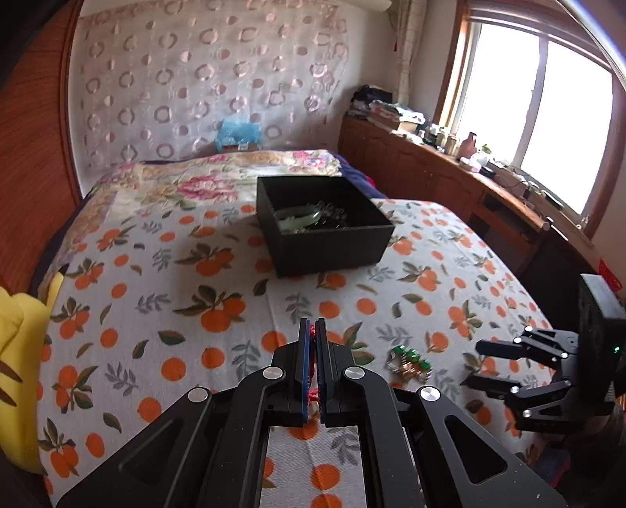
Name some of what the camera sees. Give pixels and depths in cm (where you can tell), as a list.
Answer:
- black box [324, 222]: 31.0 cm
- pale green bangle [297, 218]

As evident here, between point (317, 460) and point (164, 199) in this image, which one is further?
point (164, 199)

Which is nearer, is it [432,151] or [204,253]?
[204,253]

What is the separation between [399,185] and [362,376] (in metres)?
1.770

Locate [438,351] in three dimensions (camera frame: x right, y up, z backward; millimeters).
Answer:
(124, -85, -204)

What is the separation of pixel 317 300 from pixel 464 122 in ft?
6.910

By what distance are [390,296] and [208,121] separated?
1996mm

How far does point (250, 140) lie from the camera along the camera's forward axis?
5.538 feet

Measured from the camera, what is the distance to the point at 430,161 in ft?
4.291

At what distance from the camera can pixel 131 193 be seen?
2.697 ft

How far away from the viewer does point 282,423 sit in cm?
6.6

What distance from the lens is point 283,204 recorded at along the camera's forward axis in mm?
315

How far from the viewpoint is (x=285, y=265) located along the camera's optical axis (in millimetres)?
229

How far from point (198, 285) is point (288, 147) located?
2.067m

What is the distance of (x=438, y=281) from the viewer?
0.918 ft

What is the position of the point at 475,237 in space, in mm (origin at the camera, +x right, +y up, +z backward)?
(326, 59, -402)

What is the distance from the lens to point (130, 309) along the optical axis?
178 mm

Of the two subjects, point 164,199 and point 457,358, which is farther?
point 164,199
